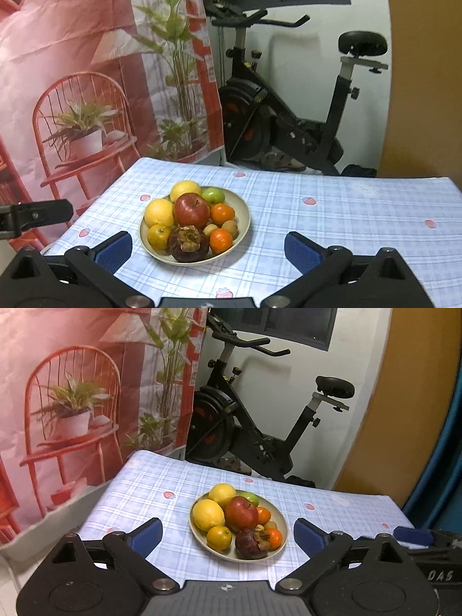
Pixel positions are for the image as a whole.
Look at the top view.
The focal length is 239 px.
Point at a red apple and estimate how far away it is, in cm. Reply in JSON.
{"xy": [192, 210], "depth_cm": 37.3}
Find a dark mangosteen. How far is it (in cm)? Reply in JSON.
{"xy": [189, 244], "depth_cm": 31.6}
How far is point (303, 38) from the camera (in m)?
1.04
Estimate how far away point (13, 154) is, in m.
0.65
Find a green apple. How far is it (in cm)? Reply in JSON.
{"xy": [213, 195], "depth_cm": 41.9}
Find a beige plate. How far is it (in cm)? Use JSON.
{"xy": [243, 208], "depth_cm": 41.3}
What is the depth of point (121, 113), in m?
0.91
